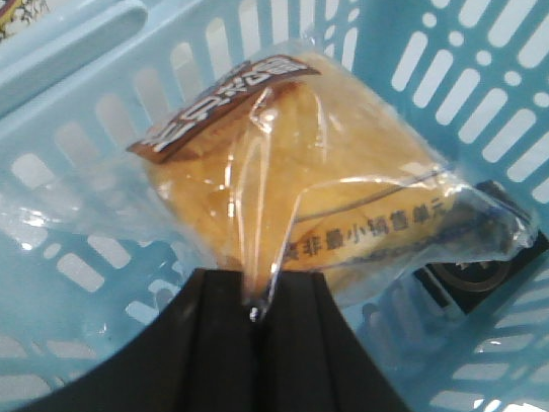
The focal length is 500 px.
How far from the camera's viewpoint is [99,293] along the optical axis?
0.29m

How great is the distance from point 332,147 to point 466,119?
21.7cm

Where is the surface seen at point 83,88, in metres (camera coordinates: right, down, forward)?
(-0.071, -0.043, 0.181)

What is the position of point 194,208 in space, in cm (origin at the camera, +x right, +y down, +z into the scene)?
(-2.1, 0.1, 13.0)

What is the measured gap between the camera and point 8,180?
18.5 cm

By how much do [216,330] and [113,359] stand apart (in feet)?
0.06

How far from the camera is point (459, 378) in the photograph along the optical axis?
10.08 inches

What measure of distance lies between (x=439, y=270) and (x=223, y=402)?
0.24 metres

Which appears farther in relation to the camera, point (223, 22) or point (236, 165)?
point (223, 22)

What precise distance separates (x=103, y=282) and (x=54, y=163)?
115 mm

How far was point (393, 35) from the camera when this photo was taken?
31.0cm

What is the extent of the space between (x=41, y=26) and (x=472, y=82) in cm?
23.6

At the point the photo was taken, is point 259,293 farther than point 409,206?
No

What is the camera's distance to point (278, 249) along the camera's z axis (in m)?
0.12

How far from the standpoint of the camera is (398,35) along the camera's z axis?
309 mm

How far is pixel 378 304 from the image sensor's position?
0.31 metres

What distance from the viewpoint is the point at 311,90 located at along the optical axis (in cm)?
14.2

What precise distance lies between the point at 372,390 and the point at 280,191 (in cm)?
5.5

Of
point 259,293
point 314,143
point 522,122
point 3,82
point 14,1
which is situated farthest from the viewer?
point 14,1

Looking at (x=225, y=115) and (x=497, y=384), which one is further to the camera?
(x=497, y=384)

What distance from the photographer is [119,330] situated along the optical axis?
0.988 ft

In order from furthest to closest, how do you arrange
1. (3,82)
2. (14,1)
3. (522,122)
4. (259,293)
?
1. (14,1)
2. (522,122)
3. (3,82)
4. (259,293)

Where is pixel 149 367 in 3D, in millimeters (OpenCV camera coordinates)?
(-19, 25, 77)
